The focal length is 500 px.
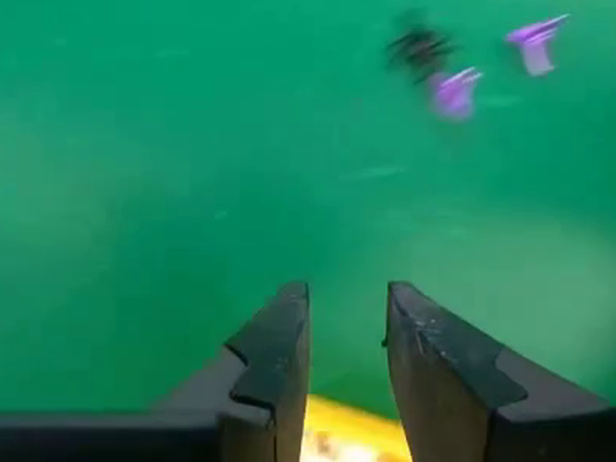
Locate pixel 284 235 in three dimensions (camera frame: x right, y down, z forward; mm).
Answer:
(-10, 2, 220)

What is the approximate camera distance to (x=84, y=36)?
0.20m

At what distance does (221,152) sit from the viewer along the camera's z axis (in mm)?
214

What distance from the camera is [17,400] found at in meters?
0.21

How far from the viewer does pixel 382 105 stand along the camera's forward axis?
0.725 ft

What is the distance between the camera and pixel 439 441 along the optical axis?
0.08 m

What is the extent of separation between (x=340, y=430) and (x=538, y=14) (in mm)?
206

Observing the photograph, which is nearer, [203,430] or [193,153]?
[203,430]

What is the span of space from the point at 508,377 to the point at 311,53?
179 mm

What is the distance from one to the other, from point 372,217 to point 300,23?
89mm

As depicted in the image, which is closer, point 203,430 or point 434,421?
point 203,430

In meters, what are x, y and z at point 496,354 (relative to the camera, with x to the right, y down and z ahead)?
(0.027, 0.018, 0.073)

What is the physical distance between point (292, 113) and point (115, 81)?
74 mm

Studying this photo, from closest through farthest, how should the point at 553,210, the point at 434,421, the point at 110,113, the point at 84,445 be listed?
the point at 84,445 < the point at 434,421 < the point at 110,113 < the point at 553,210

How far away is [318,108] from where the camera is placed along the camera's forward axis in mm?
218

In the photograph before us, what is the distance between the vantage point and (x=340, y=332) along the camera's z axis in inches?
8.87

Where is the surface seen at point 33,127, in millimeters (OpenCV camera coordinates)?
(-112, -42, 204)

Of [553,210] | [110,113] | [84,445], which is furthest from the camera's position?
[553,210]

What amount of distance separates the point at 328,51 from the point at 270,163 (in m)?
0.05

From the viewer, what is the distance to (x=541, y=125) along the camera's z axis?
23.0 centimetres

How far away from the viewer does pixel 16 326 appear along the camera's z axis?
209 millimetres

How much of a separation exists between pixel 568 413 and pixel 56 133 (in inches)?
8.20

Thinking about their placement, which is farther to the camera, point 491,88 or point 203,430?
point 491,88
